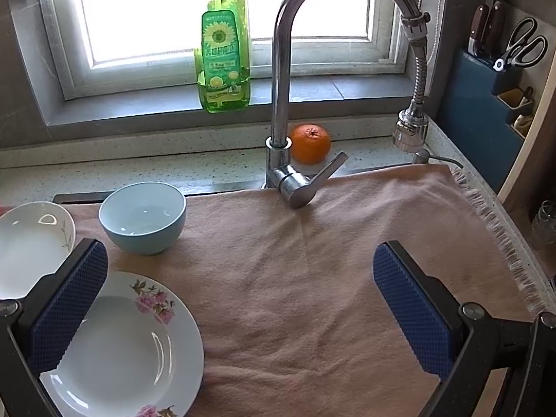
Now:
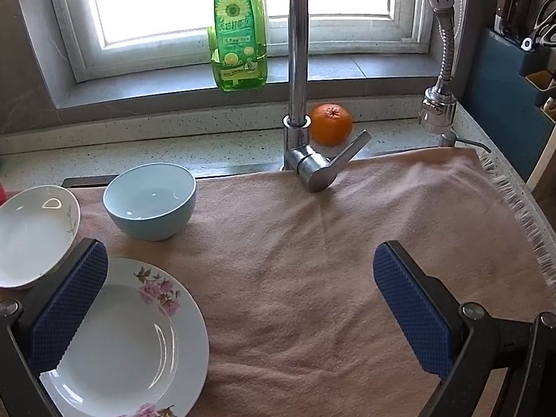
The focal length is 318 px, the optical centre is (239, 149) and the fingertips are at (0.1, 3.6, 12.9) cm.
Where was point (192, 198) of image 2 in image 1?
[183, 214]
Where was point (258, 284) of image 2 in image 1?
[246, 293]
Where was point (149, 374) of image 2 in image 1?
[149, 378]
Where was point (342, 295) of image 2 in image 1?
[323, 302]
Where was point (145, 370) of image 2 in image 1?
[144, 374]
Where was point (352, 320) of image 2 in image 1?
[333, 324]
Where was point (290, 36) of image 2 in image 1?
[274, 62]
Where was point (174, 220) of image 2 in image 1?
[167, 235]
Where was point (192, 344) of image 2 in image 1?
[188, 350]
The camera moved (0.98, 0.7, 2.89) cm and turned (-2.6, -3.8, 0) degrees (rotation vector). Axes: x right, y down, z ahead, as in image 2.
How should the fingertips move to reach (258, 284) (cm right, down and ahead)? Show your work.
In image 1: (246, 293)
Lens distortion: small
Without the rotation = (246, 293) rotated by (2.6, 3.8, 0) degrees = (267, 276)
Disparity in x = 267 − 258 = 9 px, too small to triangulate
Depth ≈ 30.7 cm
Right of the camera ≈ 2.0 cm
Down from the camera ≈ 13.9 cm
Offset = (right, down, depth) − fingertips = (2.0, 13.9, 30.7) − (0.1, 3.6, 12.9) = (1.9, 10.3, 17.8) cm
Would the fingertips close on that exact spot? no
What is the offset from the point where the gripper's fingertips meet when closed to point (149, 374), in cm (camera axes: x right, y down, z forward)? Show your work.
In image 1: (149, 378)
Lens distortion: too large to triangulate
Depth ≈ 22.9 cm
Right of the camera ≈ -8.2 cm
Down from the camera ≈ 20.6 cm
Offset = (right, down, depth) − fingertips = (-8.2, 20.6, 22.9) − (0.1, 3.6, 12.9) = (-8.3, 17.0, 10.0) cm
Would the fingertips close on that exact spot? no
